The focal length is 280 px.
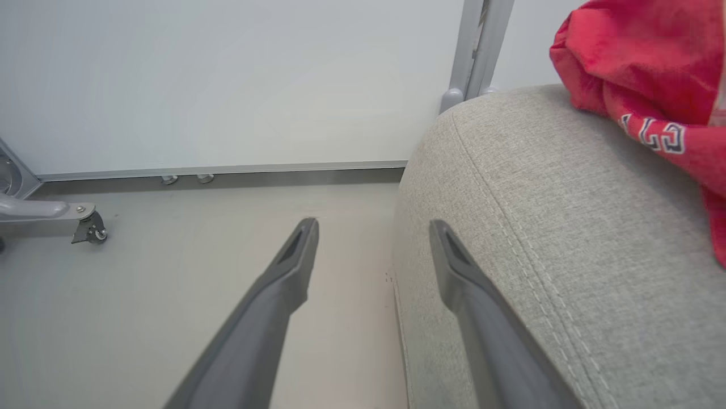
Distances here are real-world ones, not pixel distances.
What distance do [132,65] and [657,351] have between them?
0.754 meters

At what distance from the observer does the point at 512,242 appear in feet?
0.521

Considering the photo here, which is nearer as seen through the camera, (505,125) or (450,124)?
(505,125)

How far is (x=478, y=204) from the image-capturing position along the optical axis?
190 mm

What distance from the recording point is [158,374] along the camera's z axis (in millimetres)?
422

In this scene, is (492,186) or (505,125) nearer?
(492,186)

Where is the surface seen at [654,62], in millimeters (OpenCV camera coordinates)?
(158, -87, 141)

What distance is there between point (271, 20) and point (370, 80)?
7.64 inches

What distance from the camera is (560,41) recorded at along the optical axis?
8.52 inches

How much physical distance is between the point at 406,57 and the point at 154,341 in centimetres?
66.4

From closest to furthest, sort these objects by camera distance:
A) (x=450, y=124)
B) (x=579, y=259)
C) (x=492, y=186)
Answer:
1. (x=579, y=259)
2. (x=492, y=186)
3. (x=450, y=124)

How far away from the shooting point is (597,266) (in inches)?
5.01

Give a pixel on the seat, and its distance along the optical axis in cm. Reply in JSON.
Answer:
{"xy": [539, 227], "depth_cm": 15.4}

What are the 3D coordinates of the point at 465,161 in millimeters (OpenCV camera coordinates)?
(81, -50, 222)

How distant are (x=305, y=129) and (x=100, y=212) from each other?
58.2 centimetres

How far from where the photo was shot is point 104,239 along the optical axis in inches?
24.39

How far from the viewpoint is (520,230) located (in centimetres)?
15.9

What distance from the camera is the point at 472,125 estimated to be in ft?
0.798

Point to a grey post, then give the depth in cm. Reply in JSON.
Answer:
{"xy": [464, 51], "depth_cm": 50.2}
